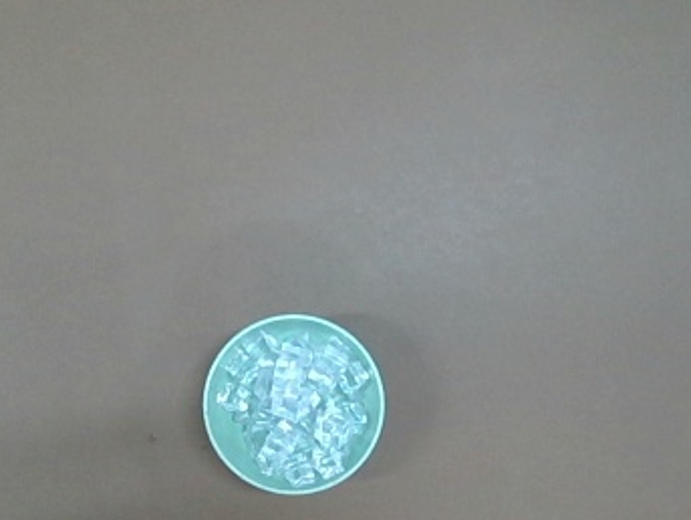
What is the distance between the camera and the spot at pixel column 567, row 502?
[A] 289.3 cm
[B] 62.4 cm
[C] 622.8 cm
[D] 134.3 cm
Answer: B
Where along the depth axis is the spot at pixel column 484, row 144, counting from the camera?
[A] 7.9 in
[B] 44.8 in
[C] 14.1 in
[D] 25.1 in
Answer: D
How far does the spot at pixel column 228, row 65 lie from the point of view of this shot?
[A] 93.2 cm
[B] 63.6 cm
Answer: B
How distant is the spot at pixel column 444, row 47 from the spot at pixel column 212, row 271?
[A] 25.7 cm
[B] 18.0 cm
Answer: A
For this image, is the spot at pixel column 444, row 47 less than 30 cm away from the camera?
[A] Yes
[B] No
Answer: B
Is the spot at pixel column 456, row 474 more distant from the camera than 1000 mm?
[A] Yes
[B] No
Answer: B
